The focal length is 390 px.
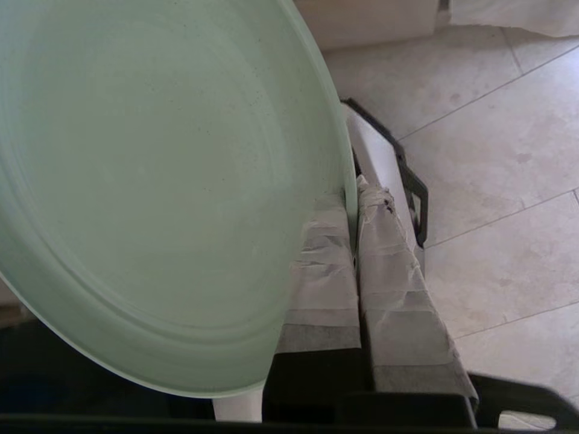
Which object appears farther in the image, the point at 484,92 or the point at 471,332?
the point at 471,332

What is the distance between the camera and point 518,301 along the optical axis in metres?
1.119

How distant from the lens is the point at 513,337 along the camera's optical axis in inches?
46.02

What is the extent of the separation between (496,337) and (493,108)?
721 millimetres

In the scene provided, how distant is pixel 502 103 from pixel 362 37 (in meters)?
0.391

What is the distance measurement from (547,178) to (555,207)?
85mm

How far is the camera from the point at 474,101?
963 millimetres

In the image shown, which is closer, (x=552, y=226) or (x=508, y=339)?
(x=552, y=226)

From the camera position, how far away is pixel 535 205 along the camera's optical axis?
1.002 meters

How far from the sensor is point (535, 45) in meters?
0.872

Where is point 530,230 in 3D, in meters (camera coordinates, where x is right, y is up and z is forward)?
(0.673, -0.038, 1.031)

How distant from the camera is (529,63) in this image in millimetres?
889

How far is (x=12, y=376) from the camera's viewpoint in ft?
1.093

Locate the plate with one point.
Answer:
[131,181]

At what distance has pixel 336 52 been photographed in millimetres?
1040

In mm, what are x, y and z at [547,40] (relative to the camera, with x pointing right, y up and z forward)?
(605, 415, 859)

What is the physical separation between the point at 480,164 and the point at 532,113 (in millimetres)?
174

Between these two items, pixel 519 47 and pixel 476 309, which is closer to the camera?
pixel 519 47
